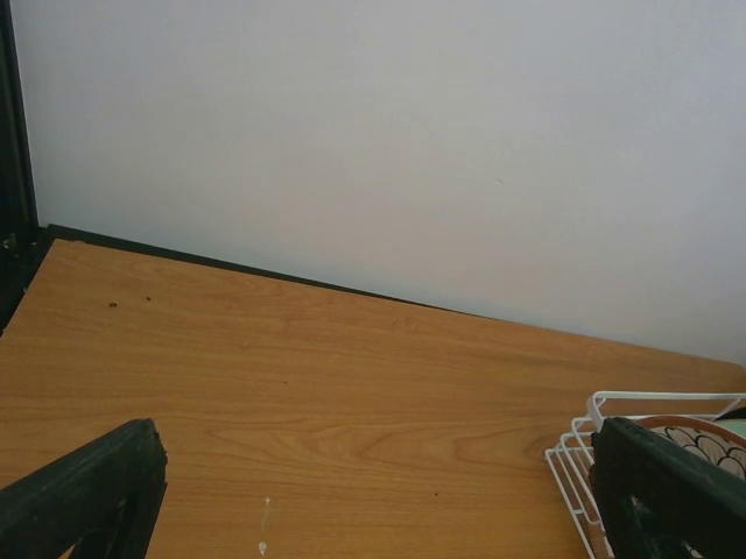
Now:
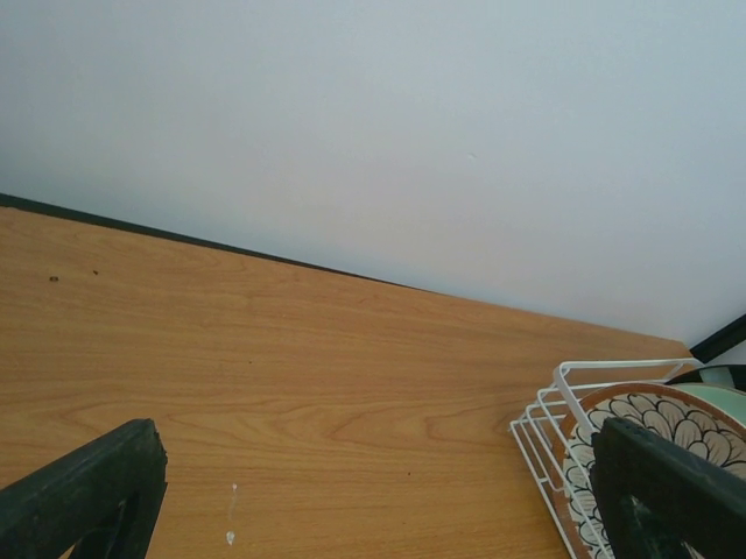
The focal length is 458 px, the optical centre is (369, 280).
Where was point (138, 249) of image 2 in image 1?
[185, 277]
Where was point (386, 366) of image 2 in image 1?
[416, 387]
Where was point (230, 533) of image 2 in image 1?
[262, 544]
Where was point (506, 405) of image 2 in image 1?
[538, 429]
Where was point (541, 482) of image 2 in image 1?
[576, 514]
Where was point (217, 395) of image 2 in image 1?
[253, 413]
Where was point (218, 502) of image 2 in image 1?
[252, 514]
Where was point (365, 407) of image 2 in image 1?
[394, 427]
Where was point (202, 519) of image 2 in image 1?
[236, 530]
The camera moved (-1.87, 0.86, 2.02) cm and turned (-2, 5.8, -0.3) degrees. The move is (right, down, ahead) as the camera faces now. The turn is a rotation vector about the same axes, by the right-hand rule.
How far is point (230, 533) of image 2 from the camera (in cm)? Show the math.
In image 1: (262, 544)
Lens distortion: small
With the camera's turn undone = (262, 544) rotated by (2, -5.8, 0.3) degrees = (213, 530)
Shift in x = 213 - 230 = -17 px
Pixels from centre = 213 - 369 = -156 px
Depth = (focal length * move right - pixels from centre * move ahead) / shift = (458 * (-1.87) - (-156) * 2.02) / (-17) = (-856.46 - (-315.12)) / (-17) = -541.34 / (-17) = 31.8 cm
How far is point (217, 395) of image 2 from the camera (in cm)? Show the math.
In image 1: (253, 413)
Lens distortion: small
With the camera's turn undone = (253, 413) rotated by (2, -5.8, 0.3) degrees = (203, 399)
Shift in x = 203 - 217 = -14 px
Pixels from centre = 203 - 369 = -166 px
Depth = (focal length * move right - pixels from centre * move ahead) / shift = (458 * (-1.87) - (-166) * 2.02) / (-14) = (-856.46 - (-335.32)) / (-14) = -521.14 / (-14) = 37.2 cm
